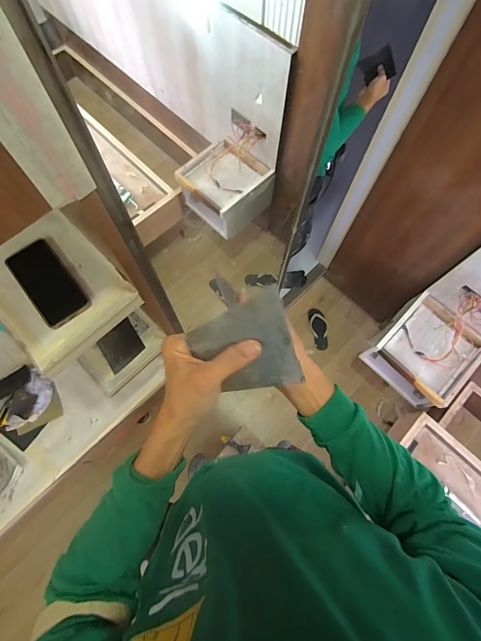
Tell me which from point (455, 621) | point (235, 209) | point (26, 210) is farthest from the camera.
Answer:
point (235, 209)

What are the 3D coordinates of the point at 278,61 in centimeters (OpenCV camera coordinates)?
(13.9, -95.5, 122.2)

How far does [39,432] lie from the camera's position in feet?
3.248

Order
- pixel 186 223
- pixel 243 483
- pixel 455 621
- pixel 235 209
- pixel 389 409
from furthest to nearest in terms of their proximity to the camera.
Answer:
1. pixel 186 223
2. pixel 389 409
3. pixel 235 209
4. pixel 243 483
5. pixel 455 621

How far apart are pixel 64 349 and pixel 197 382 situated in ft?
1.144

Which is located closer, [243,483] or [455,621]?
[455,621]

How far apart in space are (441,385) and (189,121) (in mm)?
1859

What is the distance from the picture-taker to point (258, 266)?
2116 millimetres

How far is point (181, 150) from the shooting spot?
221.4 centimetres

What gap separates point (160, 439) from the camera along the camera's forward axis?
0.330 m

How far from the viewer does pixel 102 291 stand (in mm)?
566

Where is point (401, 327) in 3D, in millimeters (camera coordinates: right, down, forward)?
(685, 31, 1408)

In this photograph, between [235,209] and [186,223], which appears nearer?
[235,209]

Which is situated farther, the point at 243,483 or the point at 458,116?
the point at 458,116

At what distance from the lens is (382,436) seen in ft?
1.335

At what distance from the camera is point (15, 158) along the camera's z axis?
274 millimetres

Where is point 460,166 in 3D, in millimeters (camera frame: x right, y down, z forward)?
(681, -475, 1024)

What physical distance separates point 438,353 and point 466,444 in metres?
0.755

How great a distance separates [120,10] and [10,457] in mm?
2079

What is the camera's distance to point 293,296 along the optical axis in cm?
191.5

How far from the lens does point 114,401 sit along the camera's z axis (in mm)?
1038

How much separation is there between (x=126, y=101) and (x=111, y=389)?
230.7 centimetres

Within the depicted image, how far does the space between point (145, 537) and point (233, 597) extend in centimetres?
14.2
